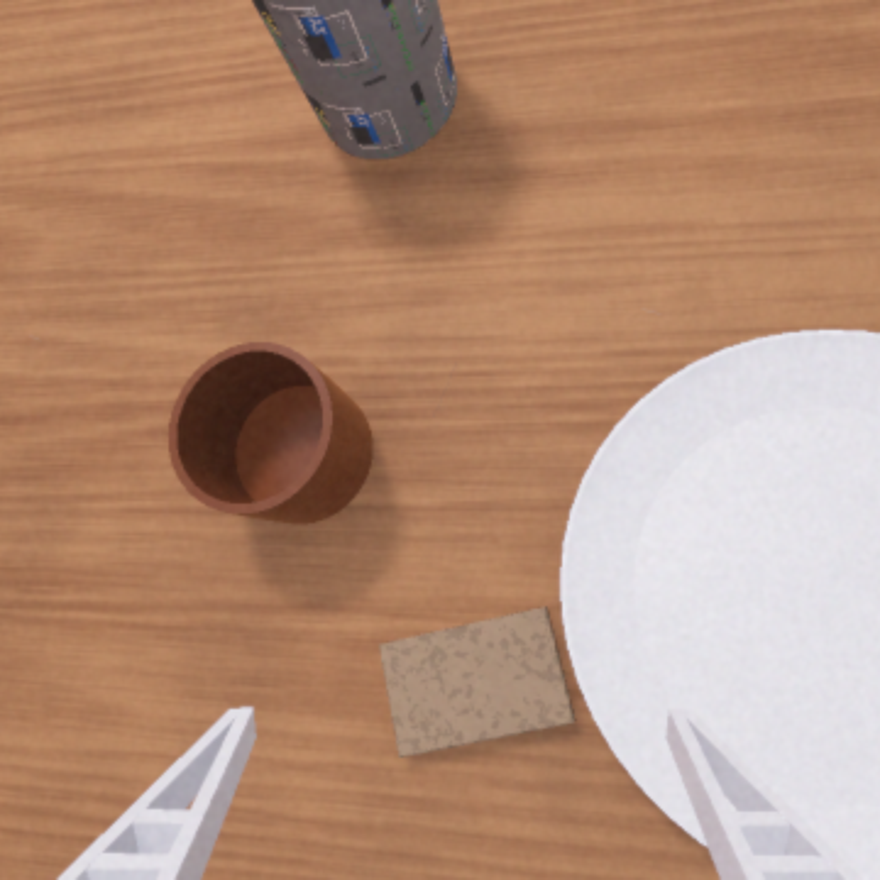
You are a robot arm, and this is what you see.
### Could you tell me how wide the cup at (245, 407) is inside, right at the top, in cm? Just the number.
6.2

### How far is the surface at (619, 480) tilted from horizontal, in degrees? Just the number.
21

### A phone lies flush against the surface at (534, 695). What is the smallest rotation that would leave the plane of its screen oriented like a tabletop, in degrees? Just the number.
0

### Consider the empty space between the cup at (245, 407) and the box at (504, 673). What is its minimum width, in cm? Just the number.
6.1

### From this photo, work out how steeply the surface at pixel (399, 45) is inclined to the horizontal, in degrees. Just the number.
90

